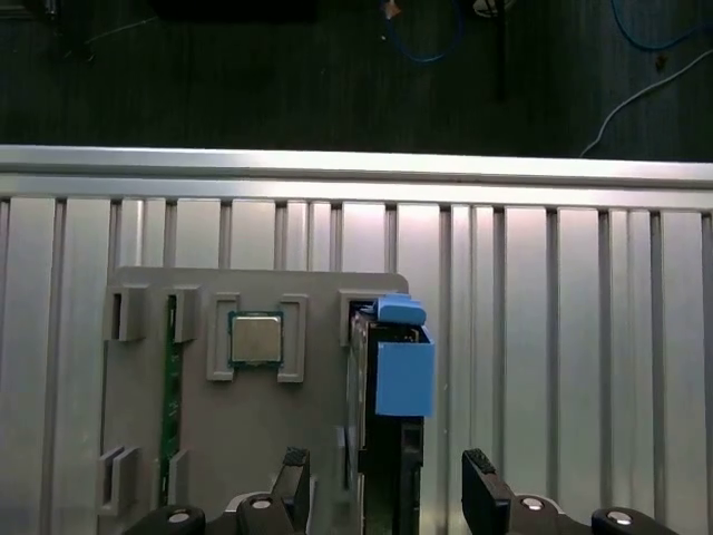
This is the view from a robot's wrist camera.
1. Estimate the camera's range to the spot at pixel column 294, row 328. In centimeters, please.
Around 29.8 centimeters.
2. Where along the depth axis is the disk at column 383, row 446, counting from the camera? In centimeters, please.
Around 16.0 centimeters.
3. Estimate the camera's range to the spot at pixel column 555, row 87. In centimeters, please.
Around 115.0 centimeters.
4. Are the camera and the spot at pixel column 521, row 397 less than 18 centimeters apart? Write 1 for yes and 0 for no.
0
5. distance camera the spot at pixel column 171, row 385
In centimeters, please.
Around 28.3 centimeters.
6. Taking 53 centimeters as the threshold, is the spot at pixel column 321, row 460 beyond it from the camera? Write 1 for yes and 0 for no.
0
